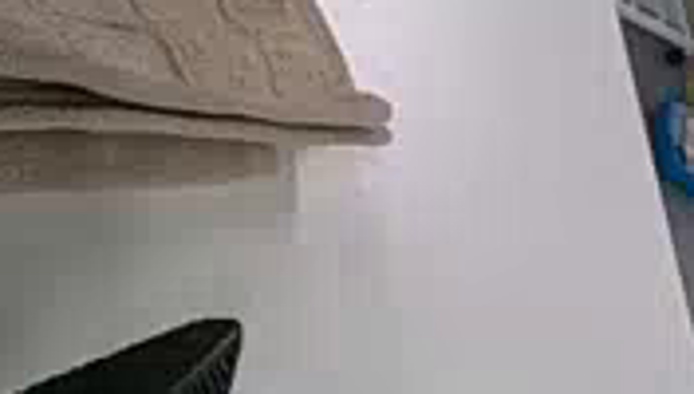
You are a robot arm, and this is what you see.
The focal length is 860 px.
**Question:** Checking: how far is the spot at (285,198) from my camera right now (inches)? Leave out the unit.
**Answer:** 10.7

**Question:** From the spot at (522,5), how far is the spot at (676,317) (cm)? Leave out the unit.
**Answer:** 15.7

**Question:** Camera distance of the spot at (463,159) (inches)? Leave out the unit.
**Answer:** 12.7

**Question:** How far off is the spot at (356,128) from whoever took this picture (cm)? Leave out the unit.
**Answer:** 29.6

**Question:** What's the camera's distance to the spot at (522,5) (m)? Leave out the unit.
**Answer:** 0.380

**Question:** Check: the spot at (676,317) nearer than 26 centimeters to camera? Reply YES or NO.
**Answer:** NO

